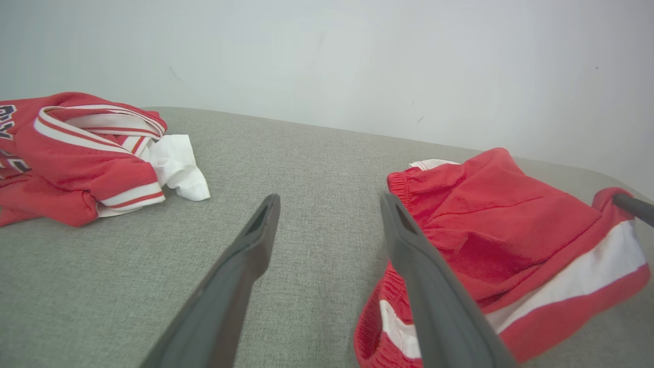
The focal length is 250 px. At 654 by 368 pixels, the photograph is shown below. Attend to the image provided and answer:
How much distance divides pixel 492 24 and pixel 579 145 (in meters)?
0.443

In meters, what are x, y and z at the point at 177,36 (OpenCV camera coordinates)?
(-0.320, -0.344, 0.511)

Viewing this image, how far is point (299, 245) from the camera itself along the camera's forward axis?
0.213m

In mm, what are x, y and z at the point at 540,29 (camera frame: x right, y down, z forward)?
(469, -366, 506)

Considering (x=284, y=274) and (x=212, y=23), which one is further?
(x=212, y=23)

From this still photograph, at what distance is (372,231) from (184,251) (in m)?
0.163

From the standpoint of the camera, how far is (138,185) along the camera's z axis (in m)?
0.201

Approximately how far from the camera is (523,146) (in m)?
0.655

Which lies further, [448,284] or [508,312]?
[508,312]

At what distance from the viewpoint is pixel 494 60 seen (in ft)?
1.777

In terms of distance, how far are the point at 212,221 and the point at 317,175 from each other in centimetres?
12.8

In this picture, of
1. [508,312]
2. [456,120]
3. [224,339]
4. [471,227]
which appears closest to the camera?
[224,339]

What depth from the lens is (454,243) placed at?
179 millimetres

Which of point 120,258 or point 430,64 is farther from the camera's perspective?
point 430,64

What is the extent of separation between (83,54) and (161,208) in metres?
0.604

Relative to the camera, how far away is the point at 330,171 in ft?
1.005

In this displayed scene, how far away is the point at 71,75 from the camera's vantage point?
0.546 m

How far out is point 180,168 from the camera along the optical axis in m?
0.218

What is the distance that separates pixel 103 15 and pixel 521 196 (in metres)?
0.803

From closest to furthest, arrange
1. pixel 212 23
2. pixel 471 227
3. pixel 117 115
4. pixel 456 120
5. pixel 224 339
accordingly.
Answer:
1. pixel 224 339
2. pixel 471 227
3. pixel 117 115
4. pixel 212 23
5. pixel 456 120

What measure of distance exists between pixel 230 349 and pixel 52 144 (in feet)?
0.805

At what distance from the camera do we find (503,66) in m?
0.548

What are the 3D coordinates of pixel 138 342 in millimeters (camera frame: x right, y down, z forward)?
(-115, 89, 145)
